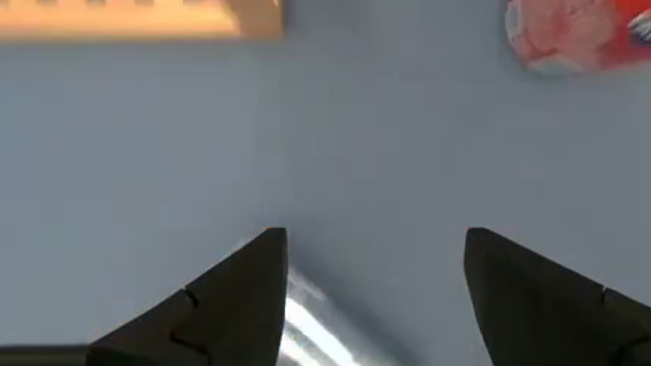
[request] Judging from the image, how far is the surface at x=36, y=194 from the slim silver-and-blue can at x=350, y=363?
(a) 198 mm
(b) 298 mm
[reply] (a) 198 mm
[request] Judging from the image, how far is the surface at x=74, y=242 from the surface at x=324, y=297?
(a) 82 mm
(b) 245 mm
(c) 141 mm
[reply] (c) 141 mm
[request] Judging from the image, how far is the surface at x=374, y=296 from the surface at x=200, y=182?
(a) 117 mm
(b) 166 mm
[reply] (a) 117 mm
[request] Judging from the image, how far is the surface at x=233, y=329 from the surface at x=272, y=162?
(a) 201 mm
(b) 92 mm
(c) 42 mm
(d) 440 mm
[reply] (a) 201 mm
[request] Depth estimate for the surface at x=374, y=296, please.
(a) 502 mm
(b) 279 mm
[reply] (b) 279 mm
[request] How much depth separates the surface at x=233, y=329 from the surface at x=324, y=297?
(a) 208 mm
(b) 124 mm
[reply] (a) 208 mm
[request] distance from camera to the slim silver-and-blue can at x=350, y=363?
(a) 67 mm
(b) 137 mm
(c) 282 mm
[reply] (c) 282 mm
